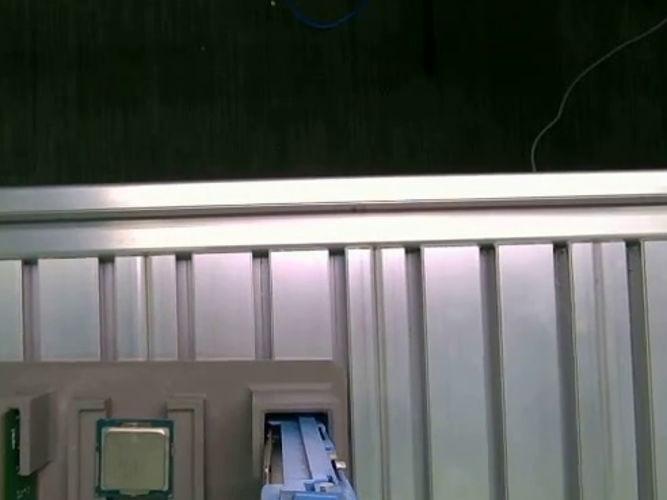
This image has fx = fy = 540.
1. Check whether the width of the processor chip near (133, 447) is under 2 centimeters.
no
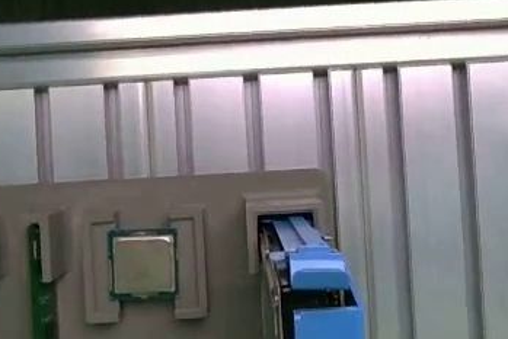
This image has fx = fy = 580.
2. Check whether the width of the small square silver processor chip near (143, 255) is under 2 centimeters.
no
